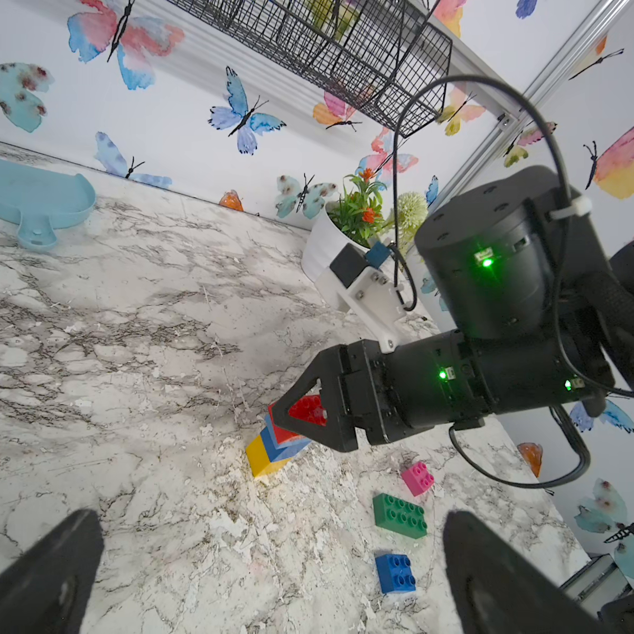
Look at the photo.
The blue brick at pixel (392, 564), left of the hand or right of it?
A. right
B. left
A. right
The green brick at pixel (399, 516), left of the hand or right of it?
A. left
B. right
B. right
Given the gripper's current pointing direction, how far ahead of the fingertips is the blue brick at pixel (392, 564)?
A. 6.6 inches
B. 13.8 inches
A. 6.6 inches
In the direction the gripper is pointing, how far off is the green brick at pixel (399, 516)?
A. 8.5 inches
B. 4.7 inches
A. 8.5 inches
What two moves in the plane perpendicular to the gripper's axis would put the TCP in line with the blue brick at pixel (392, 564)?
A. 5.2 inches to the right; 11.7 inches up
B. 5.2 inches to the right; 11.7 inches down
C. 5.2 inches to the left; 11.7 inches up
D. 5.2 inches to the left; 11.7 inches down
B. 5.2 inches to the right; 11.7 inches down
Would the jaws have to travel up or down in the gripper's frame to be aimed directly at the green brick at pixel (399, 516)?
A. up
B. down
B. down
